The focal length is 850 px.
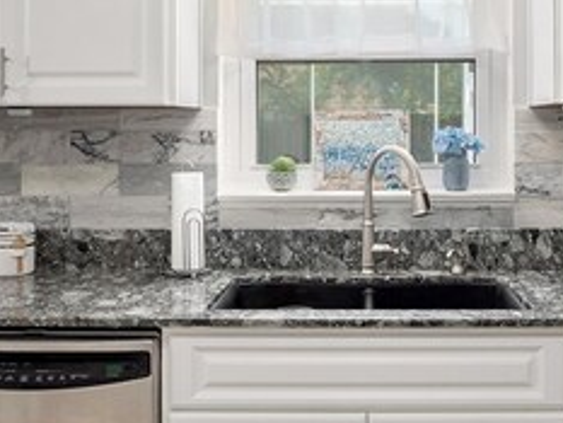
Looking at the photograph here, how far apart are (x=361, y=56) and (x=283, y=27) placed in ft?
0.87

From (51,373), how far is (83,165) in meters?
0.84

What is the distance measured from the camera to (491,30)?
102 inches

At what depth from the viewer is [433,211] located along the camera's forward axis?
8.59 feet

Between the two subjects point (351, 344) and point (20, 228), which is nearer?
point (351, 344)

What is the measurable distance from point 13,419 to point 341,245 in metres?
1.04

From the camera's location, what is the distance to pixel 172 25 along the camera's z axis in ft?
7.79

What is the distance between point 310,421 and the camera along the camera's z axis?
202 cm

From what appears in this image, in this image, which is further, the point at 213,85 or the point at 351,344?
the point at 213,85

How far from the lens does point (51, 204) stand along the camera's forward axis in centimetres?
273

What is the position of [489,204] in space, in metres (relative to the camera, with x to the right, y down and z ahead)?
(0.65, -0.02, 2.61)

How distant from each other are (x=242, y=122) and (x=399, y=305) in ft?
2.63

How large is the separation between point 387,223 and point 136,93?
2.81 ft

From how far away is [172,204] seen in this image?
2.47 m

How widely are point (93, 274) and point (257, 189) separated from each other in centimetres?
57

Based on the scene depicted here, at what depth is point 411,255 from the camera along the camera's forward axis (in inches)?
102

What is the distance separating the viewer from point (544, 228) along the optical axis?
8.43ft

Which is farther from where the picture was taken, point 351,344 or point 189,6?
point 189,6

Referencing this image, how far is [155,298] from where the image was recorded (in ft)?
7.31

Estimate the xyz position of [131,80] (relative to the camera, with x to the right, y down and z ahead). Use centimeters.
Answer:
(-41, -37, 238)

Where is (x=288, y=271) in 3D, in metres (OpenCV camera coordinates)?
(0.03, 0.18, 2.61)
